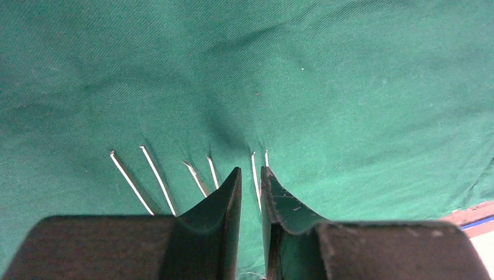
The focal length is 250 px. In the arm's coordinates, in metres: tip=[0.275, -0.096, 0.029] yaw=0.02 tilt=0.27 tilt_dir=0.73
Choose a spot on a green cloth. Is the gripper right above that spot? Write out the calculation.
Green cloth: at (342, 84)
Where the gripper would land: (246, 156)
Gap right in the picture ~ 0.054 m
Gap up in the picture ~ 0.046 m
Picture right, in the arm's axes = (cos(yaw), sin(yaw)) = (cos(0.02), sin(0.02)) = (1.000, 0.020)
Picture up, in the arm's axes = (-sin(yaw), cos(yaw)) = (-0.020, 1.000)
Move = gap right * picture right + gap up * picture up = 0.054 * (1.000, 0.020) + 0.046 * (-0.020, 1.000) = (0.053, 0.047) m
New position = tip + move = (0.275, -0.096) + (0.053, 0.047) = (0.328, -0.049) m
Length of the move = sqrt(0.053**2 + 0.047**2) = 0.071 m
Lined up (within 0.02 m)? 0.071 >= 0.02, so no
